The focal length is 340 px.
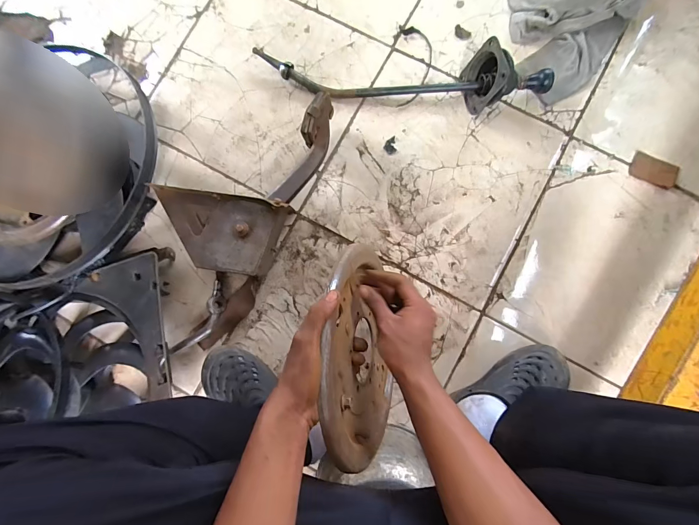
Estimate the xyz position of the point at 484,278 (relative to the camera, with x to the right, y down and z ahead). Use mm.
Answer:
(261, 30, 650)

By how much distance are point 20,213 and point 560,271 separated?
0.97 metres

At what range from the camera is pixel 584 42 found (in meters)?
0.66

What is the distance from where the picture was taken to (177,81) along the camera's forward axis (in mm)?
691

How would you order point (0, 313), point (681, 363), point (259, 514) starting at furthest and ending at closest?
point (0, 313) → point (681, 363) → point (259, 514)

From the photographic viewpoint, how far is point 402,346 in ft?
1.32

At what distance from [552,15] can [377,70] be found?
0.34m

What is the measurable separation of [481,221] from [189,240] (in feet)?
1.80

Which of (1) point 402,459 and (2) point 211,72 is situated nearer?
(1) point 402,459

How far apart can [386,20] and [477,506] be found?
80.8 centimetres

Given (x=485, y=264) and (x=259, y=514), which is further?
(x=485, y=264)

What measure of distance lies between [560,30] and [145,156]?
811mm

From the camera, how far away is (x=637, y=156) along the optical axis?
652 millimetres

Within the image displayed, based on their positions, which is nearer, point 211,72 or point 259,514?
point 259,514

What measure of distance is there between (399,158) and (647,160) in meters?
0.47

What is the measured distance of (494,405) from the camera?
1.721ft

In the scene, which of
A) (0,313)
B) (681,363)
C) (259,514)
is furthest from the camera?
(0,313)

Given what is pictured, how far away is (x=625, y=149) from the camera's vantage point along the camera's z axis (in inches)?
26.05

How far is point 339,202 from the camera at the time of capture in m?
0.67

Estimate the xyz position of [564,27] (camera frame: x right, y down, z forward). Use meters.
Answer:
(0.417, -0.455, 0.655)

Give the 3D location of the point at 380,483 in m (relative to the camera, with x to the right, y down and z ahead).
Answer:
(0.046, 0.324, 0.494)

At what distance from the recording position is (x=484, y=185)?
0.67 m

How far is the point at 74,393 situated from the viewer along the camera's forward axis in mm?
570
